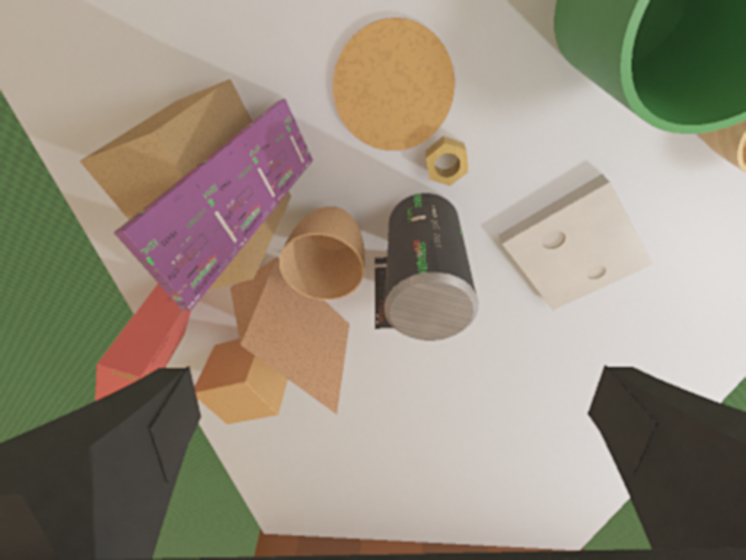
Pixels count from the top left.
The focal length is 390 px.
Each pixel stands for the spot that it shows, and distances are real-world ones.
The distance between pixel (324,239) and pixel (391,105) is 13.8 cm.
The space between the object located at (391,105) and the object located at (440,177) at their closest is 0.7 cm.
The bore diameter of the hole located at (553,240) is 2.1 cm.
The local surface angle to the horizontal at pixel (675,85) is 88°.
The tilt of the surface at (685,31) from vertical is 2°.
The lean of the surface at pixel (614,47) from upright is 1°.
